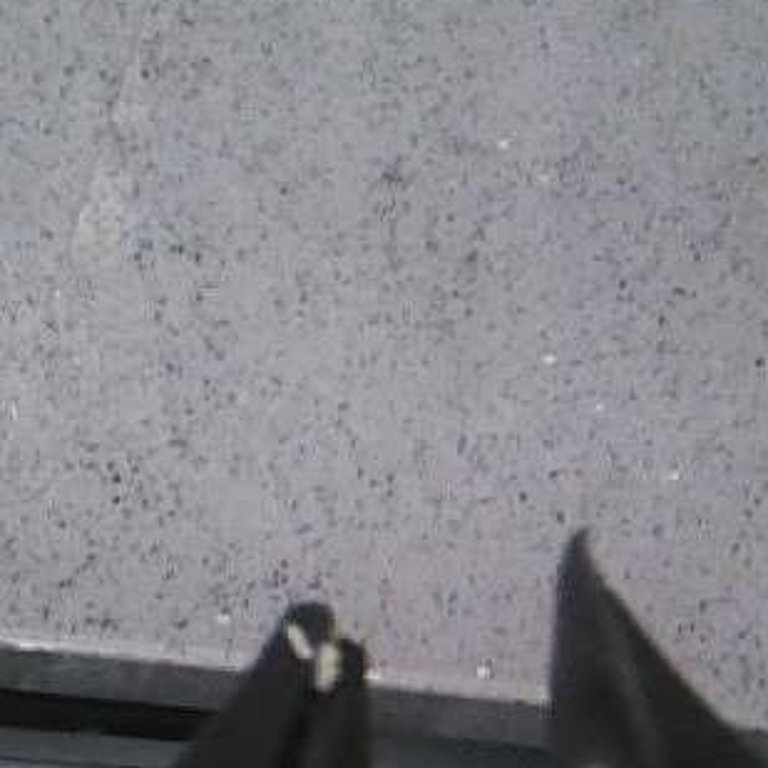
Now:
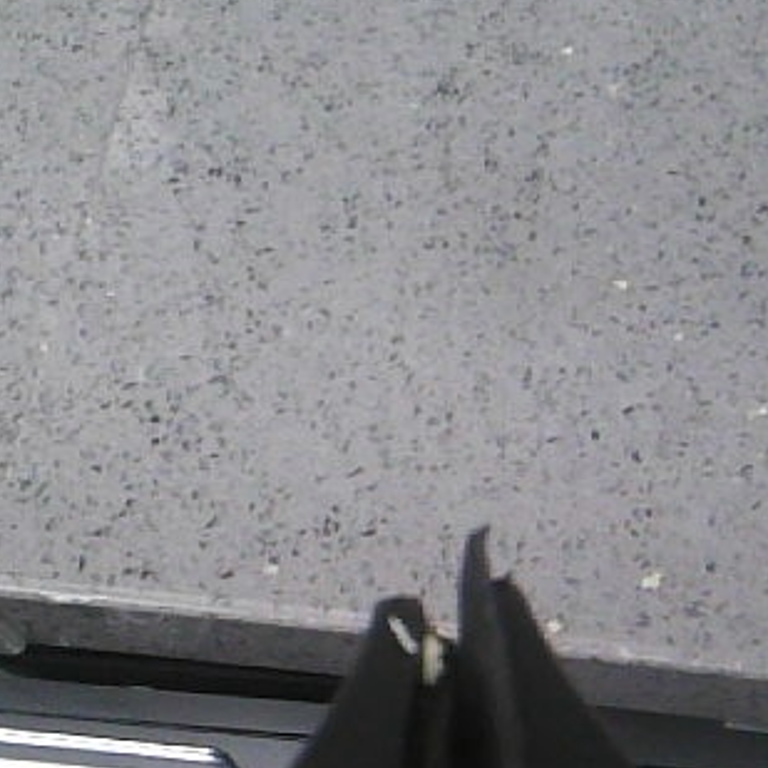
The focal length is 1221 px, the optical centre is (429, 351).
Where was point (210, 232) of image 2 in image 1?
[170, 305]
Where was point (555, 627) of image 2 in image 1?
[483, 673]
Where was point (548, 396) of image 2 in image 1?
[480, 461]
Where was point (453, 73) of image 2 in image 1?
[398, 161]
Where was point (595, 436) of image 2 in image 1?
[523, 497]
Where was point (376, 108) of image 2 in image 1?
[327, 192]
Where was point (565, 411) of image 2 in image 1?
[496, 474]
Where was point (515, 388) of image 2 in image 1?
[451, 453]
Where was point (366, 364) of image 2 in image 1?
[314, 429]
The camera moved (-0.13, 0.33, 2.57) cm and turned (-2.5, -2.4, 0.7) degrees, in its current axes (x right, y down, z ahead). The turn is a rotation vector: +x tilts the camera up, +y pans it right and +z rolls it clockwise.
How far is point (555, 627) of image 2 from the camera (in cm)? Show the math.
In image 1: (483, 673)
Lens distortion: small
Without the rotation = (483, 673) rotated by (2.5, 2.4, -0.7) degrees = (537, 616)
Disparity in x = 537 - 555 = -18 px
Pixels from centre = 537 - 429 = 108 px
Depth = (focal length · move right - pixels from centre · move ahead) / disparity = (1221 · (-0.13) - 108 · 2.57) / (-18) = (-158.73 - 277.56) / (-18) = -436.29 / (-18) = 24.2 cm
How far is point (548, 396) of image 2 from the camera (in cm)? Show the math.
In image 1: (480, 461)
Lens distortion: small
Without the rotation = (480, 461) rotated by (2.5, 2.4, -0.7) degrees = (532, 407)
Disparity in x = 532 - 548 = -16 px
Pixels from centre = 532 - 429 = 103 px
Depth = (focal length · move right - pixels from centre · move ahead) / disparity = (1221 · (-0.13) - 103 · 2.57) / (-16) = (-158.73 - 264.71) / (-16) = -423.44 / (-16) = 26.5 cm
